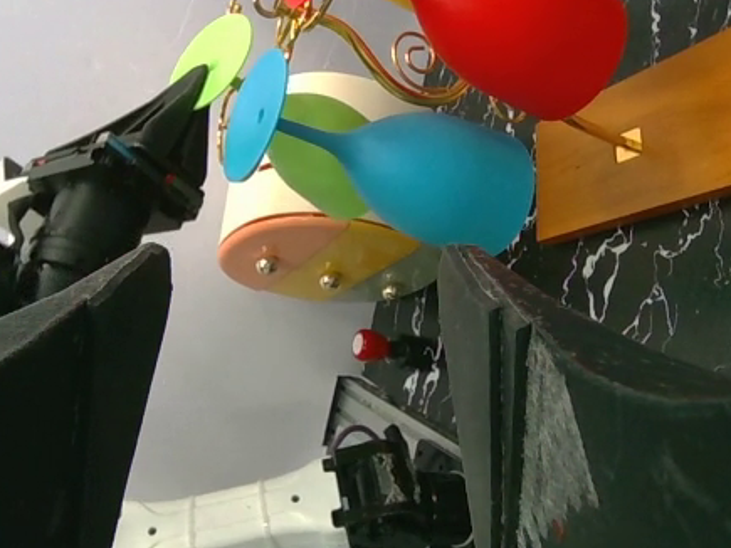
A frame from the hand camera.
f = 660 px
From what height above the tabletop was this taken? It's 17.1 inches up.
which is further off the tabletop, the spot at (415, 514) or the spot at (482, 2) The spot at (482, 2) is higher.
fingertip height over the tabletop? The tips are 14.8 inches up.
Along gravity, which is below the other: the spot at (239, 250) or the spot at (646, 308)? It's the spot at (646, 308).
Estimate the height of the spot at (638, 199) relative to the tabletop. Its height is 0.7 inches.
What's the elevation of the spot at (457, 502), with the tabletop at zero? Its height is 1.8 inches.
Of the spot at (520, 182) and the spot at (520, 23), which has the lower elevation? It's the spot at (520, 182).
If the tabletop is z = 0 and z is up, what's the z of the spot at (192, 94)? Its height is 14.2 inches.
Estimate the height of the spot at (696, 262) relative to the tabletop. It's 0.0 inches up.
